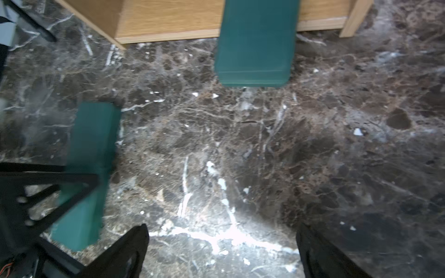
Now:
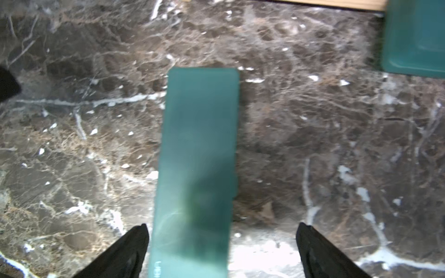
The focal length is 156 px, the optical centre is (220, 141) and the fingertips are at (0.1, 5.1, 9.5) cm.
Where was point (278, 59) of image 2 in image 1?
[174, 83]
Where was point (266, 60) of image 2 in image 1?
[166, 84]
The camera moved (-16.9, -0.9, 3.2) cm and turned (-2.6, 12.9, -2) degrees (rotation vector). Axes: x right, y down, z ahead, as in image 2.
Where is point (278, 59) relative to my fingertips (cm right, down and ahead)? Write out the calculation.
Match in image 1: (174, 83)
Lens distortion: small
Without the rotation = (174, 83) rotated by (2.6, -12.9, 2) degrees = (134, 66)
Shift in x = 134 - 278 = -144 px
Pixels from centre = 134 - 220 = -86 px
Depth = (focal length * move right - pixels from centre * move ahead) / shift = (156 * (-16.9) - (-86) * 3.2) / (-144) = (-2636.4 - (-275.2)) / (-144) = -2361.2 / (-144) = 16.4 cm
Right of the camera: about 6.2 cm
Down from the camera: about -8.0 cm
From the fingertips = (right, down, depth) - fingertips = (6.2, -8.0, 16.4) - (0.1, 5.1, 9.5) = (6.1, -13.1, 6.9) cm
Between the fingers? no
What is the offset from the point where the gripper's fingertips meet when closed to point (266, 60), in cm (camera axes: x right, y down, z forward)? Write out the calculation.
Match in image 1: (166, 84)
Lens distortion: small
Without the rotation = (166, 84) rotated by (2.6, -12.9, 2) degrees = (124, 66)
Shift in x = 124 - 266 = -142 px
Pixels from centre = 124 - 220 = -96 px
Depth = (focal length * move right - pixels from centre * move ahead) / shift = (156 * (-16.9) - (-96) * 3.2) / (-142) = (-2636.4 - (-307.2)) / (-142) = -2329.2 / (-142) = 16.4 cm
Right of the camera: about 4.8 cm
Down from the camera: about -7.9 cm
From the fingertips = (right, down, depth) - fingertips = (4.8, -7.9, 16.4) - (0.1, 5.1, 9.5) = (4.7, -13.0, 6.9) cm
Between the fingers? no
